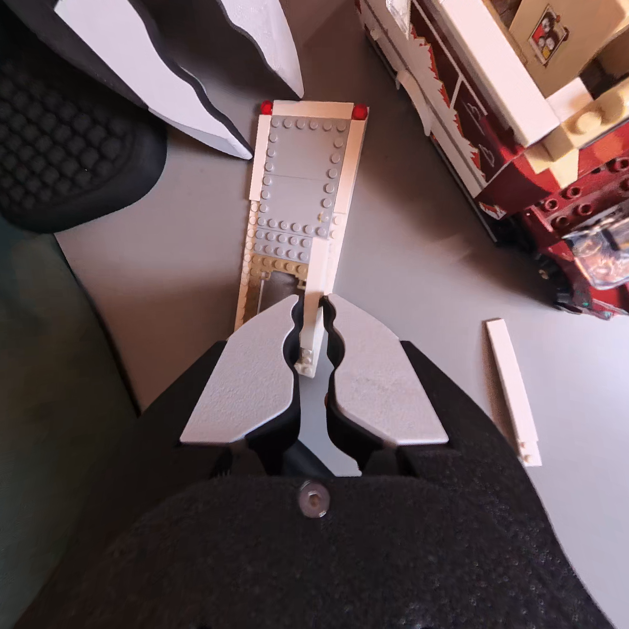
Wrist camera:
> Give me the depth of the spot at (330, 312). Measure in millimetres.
It's 113 mm away.
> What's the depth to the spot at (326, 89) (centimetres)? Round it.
The spot at (326, 89) sits about 15 cm away.
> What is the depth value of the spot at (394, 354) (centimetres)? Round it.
Somewhere near 9 cm.
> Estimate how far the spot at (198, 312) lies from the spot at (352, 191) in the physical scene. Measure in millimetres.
About 140 mm apart.
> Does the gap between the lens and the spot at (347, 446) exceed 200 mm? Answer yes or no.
no
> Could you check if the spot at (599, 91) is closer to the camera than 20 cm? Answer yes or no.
yes
